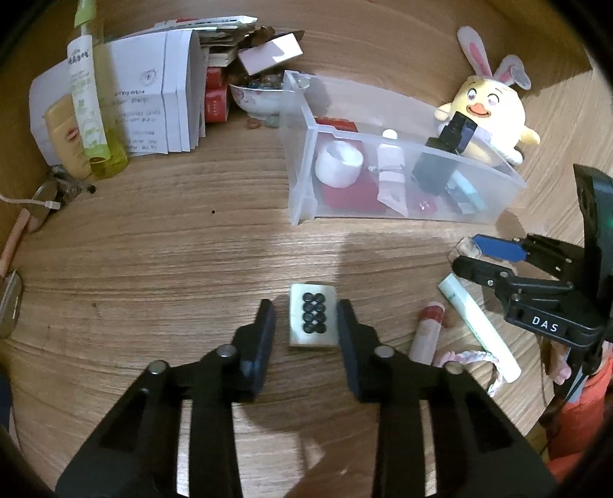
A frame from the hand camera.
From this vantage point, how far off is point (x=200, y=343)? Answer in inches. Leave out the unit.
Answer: 4.4
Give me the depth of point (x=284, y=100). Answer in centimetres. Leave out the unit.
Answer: 21.0
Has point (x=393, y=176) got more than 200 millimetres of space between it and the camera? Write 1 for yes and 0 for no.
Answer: 0
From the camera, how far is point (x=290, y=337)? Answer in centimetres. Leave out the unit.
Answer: 11.4
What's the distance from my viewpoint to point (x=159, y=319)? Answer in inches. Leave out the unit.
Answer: 4.5
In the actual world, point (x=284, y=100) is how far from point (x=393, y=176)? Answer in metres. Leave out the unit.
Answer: 0.145
